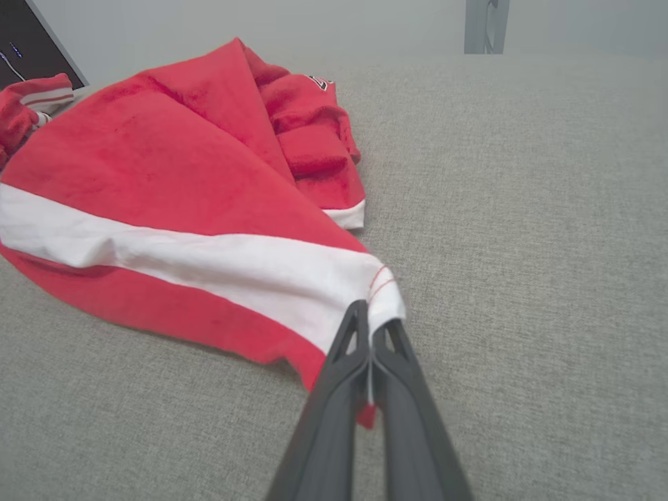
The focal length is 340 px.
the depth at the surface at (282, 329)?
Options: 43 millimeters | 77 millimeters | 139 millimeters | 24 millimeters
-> 139 millimeters
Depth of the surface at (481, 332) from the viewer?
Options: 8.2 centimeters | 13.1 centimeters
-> 13.1 centimeters
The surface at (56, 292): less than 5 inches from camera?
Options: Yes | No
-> No
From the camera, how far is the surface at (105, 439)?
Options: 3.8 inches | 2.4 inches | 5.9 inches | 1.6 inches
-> 5.9 inches
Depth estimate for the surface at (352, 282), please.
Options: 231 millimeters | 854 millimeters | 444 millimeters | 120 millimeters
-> 120 millimeters
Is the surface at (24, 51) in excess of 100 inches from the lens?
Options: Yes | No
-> No
